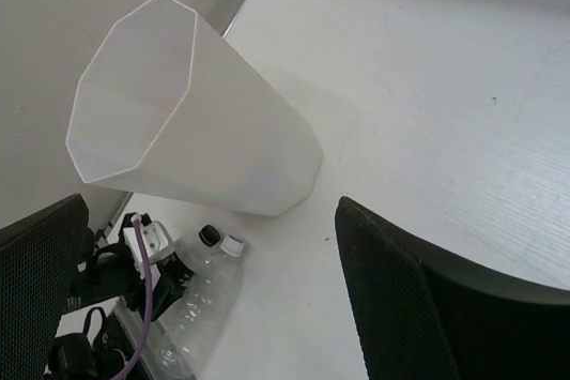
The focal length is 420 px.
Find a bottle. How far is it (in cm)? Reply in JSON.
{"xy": [196, 325], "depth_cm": 64.3}
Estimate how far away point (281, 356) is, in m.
0.540
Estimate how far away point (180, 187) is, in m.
0.443
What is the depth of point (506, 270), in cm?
41.4
